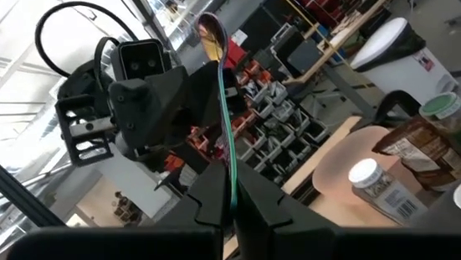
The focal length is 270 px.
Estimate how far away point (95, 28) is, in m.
3.74
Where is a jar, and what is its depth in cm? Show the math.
Position in the image: (378, 189)
Edges: (374, 206), (397, 179)
Span in pixels = √((397 − 374)² + (206 − 179)²) = 35 px
True span ≈ 4.8 cm
Distance from the camera = focal length × true span / span in pixels = 270 × 4.8 / 35 = 37.0 cm
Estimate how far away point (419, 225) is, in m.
0.31
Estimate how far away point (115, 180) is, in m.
4.73
